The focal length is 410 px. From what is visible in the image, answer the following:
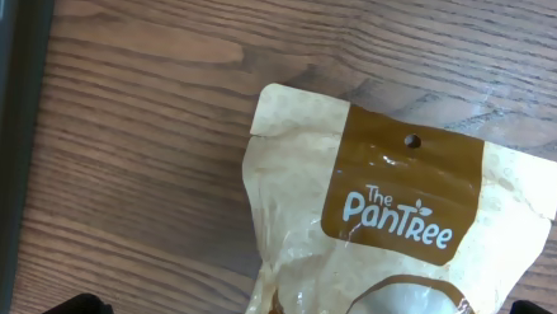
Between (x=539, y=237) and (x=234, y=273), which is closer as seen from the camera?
(x=539, y=237)

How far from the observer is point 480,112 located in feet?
0.65

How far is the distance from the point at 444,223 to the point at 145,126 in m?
0.17

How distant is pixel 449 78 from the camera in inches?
7.89

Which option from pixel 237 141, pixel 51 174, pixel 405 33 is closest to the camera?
pixel 405 33

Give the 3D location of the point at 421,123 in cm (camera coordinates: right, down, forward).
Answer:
(7.3, -1.7, 20.5)

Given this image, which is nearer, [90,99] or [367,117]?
[367,117]

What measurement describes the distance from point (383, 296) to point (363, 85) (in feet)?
0.34

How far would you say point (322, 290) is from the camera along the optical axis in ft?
0.59

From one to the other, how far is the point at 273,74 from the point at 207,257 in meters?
0.11

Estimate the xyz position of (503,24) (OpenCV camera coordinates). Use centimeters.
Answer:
(10.9, -6.4, 19.4)

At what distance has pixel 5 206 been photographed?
0.23 m

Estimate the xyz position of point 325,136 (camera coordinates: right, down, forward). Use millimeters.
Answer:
(22, -9, 191)

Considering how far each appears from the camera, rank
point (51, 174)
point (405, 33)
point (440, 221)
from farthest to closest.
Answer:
1. point (51, 174)
2. point (405, 33)
3. point (440, 221)

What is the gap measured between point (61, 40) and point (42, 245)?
0.402 ft

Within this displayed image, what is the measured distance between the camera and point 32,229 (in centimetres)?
25.6

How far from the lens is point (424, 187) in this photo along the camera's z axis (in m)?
0.18

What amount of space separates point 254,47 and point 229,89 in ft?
0.08

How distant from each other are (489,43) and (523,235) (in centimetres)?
9.4

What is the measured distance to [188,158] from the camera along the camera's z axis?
0.23m

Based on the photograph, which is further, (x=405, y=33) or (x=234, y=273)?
(x=234, y=273)

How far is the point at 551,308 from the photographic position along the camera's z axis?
0.20 m

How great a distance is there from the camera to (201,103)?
228 mm
